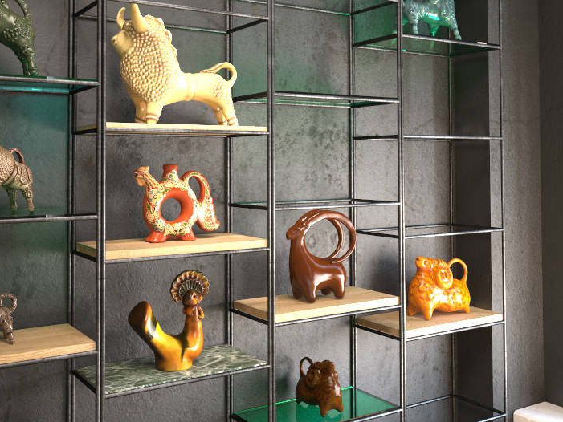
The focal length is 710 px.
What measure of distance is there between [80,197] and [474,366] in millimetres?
1650

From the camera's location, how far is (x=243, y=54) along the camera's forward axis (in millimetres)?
2303

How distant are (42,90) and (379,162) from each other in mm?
1228

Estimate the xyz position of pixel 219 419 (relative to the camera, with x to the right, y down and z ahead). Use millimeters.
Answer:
(-194, 655, 2334)

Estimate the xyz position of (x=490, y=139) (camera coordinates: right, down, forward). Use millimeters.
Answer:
(759, -260, 2546)

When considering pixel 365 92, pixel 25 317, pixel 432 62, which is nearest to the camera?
pixel 25 317

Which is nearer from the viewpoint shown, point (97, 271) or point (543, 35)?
point (97, 271)

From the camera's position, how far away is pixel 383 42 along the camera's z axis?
248 centimetres

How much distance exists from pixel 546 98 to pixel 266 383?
1.55 metres

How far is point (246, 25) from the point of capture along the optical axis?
2.14 meters

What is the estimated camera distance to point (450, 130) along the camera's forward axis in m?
2.80

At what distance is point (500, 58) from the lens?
8.39 feet

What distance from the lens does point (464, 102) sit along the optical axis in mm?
2767

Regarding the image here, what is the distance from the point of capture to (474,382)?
9.22ft

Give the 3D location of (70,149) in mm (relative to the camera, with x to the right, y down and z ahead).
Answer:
(-596, -175, 2022)

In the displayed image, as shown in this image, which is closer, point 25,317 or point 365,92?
point 25,317

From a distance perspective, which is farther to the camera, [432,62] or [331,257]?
[432,62]

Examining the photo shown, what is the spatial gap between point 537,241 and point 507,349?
1.45ft

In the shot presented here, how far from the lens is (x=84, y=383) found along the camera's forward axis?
1.96m

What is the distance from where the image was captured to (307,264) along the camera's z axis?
2254mm

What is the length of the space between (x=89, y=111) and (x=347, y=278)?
1085 mm

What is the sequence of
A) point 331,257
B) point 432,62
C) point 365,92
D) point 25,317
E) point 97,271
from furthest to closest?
1. point 432,62
2. point 365,92
3. point 331,257
4. point 25,317
5. point 97,271

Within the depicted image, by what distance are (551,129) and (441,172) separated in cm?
47
